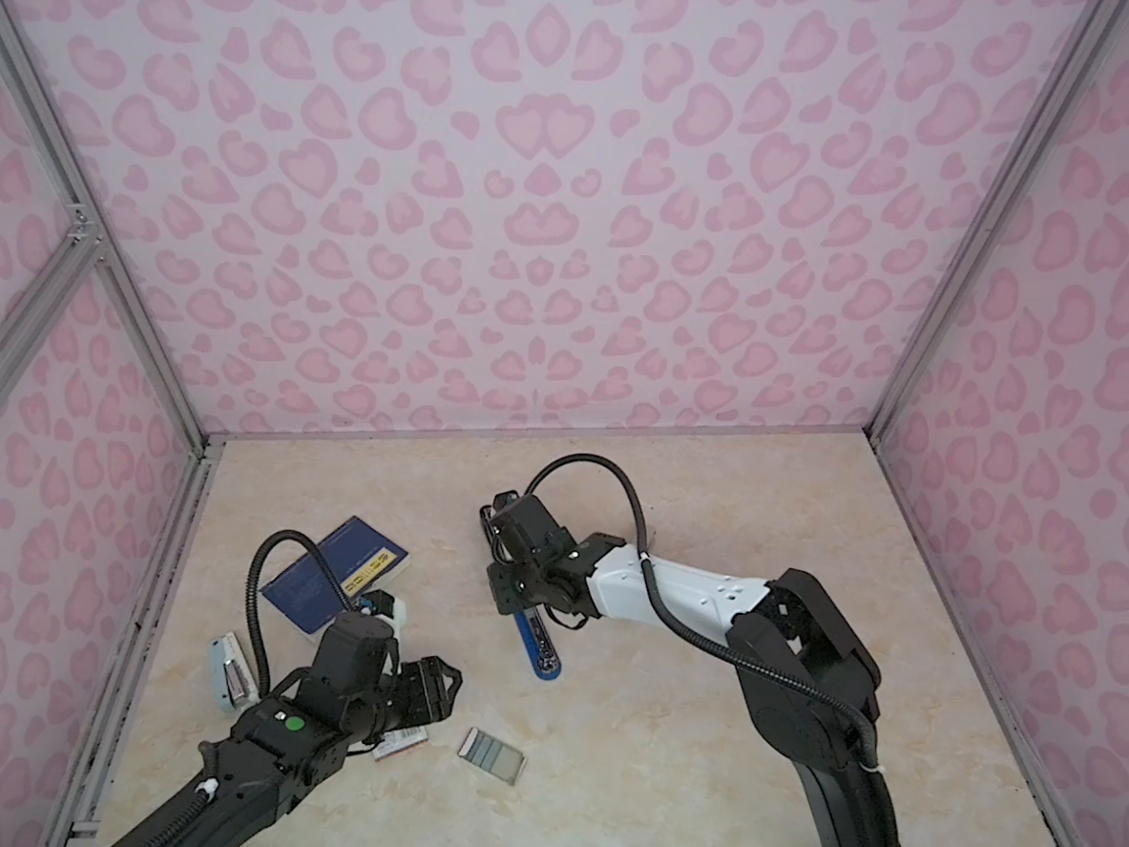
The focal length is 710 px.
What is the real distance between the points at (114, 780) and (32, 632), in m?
0.204
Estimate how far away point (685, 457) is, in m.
1.211
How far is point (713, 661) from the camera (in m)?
0.521
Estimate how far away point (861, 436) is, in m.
1.243
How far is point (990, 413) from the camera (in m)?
1.016
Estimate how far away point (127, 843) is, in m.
0.475
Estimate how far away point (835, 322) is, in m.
1.111
